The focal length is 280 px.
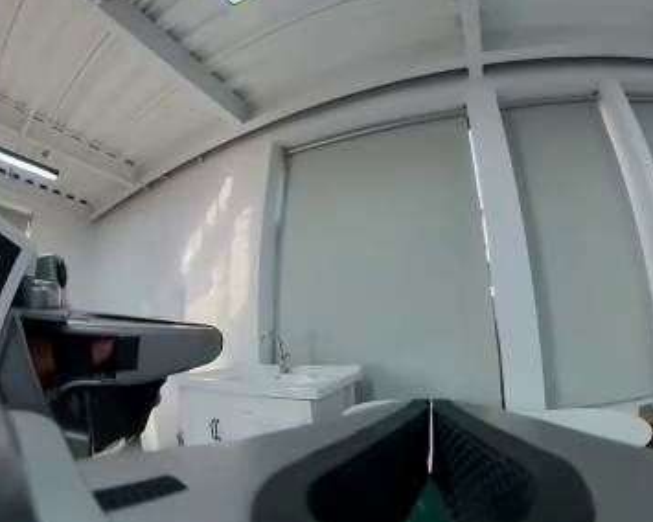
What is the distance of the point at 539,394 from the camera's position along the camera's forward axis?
1062mm

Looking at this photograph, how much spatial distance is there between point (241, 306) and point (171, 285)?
3.320ft

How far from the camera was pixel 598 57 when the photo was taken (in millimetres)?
1067

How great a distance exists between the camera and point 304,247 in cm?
215.4

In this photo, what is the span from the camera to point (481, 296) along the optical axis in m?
1.456

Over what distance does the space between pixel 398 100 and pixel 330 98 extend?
0.532m

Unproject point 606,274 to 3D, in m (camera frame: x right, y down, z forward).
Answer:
(1.580, 0.085, 1.064)

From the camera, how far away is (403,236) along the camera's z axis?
177.5 cm

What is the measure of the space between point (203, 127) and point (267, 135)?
73.9 centimetres

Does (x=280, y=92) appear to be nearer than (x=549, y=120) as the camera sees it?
No

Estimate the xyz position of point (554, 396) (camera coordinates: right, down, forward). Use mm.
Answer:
(1219, 802, 1113)

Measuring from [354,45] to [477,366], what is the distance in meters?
2.303

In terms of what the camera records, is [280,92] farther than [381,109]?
Yes

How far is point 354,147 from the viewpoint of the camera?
2.133m

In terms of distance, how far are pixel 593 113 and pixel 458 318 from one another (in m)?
1.818

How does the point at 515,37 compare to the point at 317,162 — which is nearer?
the point at 515,37

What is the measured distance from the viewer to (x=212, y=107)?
2.196 metres

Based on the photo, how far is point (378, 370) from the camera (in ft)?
5.552

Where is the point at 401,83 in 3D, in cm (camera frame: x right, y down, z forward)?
(47.5, -132.8, 181.9)

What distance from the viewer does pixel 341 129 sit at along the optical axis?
217.4 cm

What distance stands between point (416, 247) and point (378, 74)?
4.144ft
